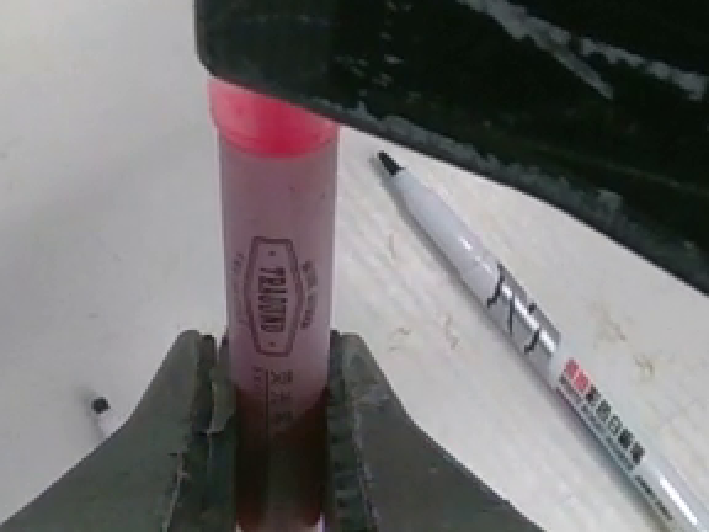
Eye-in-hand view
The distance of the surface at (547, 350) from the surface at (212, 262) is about 8.6 centimetres.
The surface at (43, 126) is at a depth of 25.2 centimetres.
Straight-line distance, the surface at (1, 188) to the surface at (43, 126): 1.8 centimetres.
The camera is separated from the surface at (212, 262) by 25.8 centimetres.
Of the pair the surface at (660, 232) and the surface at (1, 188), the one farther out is the surface at (1, 188).
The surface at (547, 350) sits 27.2 centimetres from the camera.
